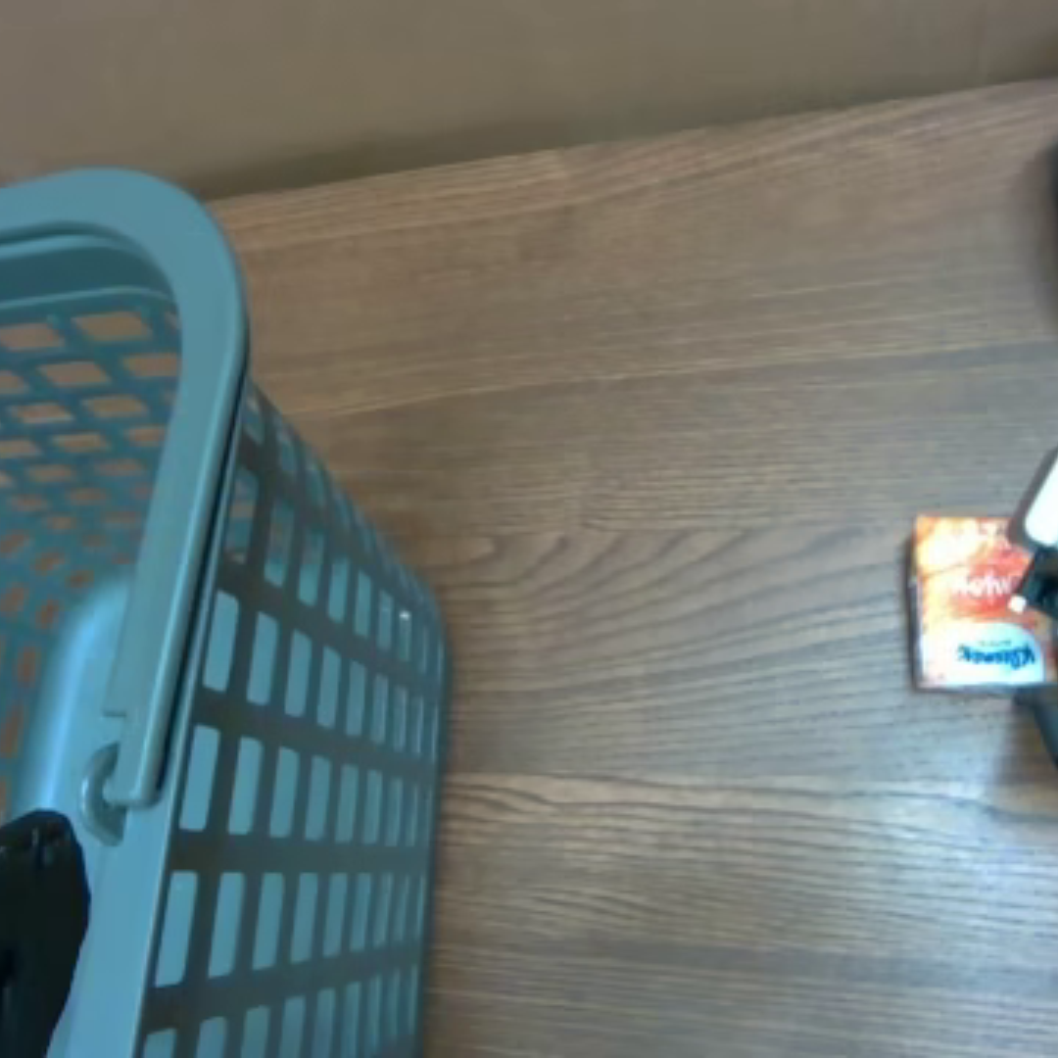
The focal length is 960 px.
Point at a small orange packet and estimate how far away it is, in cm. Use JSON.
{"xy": [985, 645], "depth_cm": 39.9}
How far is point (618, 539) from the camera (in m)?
0.492
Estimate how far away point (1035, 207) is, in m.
0.492
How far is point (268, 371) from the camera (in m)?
0.593
